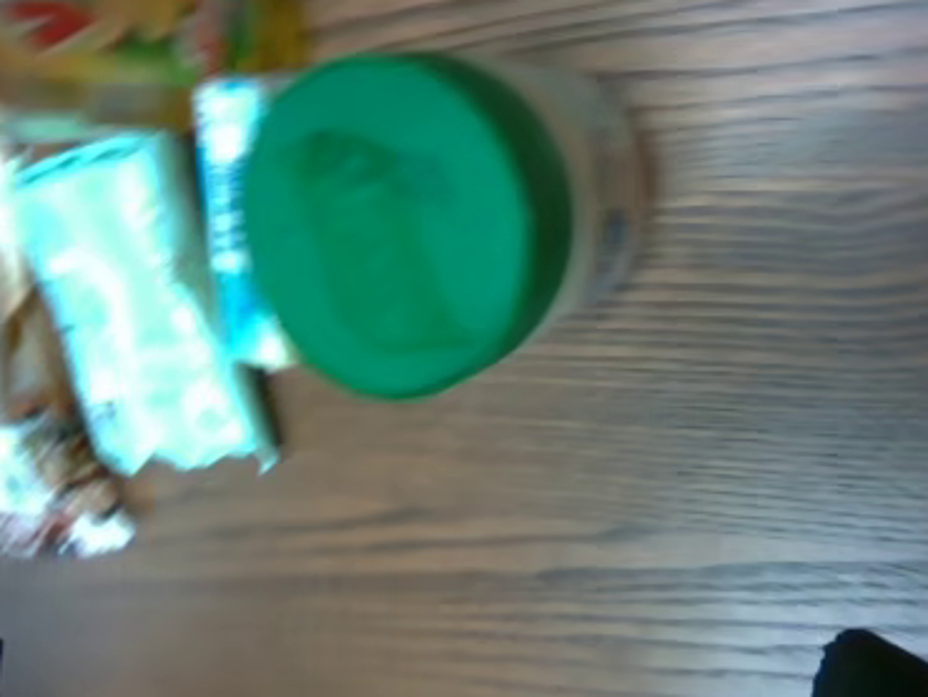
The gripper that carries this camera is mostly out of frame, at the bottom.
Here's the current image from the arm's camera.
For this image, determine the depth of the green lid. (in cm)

14.9 centimetres

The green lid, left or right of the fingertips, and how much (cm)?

0.5 centimetres to the left

